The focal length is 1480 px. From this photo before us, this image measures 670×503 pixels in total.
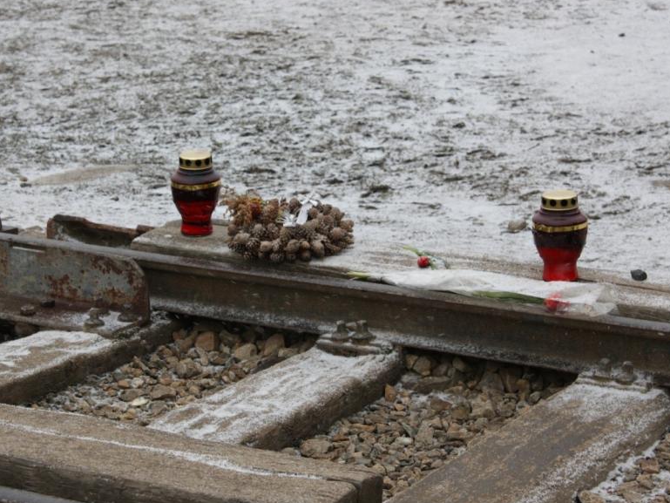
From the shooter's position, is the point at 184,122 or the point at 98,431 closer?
the point at 98,431

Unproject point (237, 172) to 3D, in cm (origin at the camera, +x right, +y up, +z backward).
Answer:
(-57, 46, -866)

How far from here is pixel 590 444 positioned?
413 cm

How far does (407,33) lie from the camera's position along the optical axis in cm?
1160

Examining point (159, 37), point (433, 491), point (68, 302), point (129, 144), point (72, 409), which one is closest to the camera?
point (433, 491)

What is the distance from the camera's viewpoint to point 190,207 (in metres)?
5.59

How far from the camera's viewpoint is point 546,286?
4.92m

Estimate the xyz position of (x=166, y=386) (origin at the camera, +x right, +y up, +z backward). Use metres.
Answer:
(-0.56, -0.45, -4.91)

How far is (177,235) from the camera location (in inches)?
224

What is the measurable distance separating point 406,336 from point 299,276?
475 millimetres

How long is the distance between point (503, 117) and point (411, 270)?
4511 mm

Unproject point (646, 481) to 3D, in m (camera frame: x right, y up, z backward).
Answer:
(0.85, -0.63, -4.05)

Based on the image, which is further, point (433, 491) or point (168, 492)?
point (433, 491)

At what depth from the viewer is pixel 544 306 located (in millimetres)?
4826

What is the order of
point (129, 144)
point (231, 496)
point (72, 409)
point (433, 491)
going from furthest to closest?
point (129, 144)
point (72, 409)
point (433, 491)
point (231, 496)

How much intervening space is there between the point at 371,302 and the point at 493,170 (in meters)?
3.55

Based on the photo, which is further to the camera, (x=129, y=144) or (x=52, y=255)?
(x=129, y=144)

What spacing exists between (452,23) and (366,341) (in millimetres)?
7141

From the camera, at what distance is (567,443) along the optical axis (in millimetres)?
4130

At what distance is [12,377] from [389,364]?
4.00 feet

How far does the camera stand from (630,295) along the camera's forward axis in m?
4.93

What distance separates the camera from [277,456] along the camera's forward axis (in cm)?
336

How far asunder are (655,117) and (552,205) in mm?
4753
